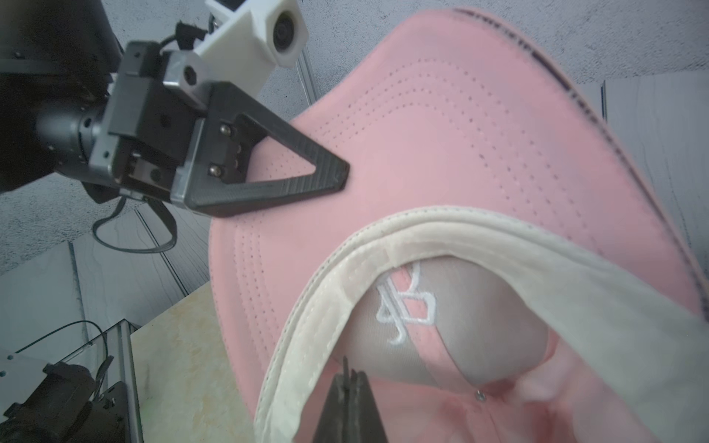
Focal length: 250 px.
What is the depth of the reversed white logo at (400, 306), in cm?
10.6
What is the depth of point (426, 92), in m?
0.109
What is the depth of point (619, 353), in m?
0.066
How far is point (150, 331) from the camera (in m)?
0.548
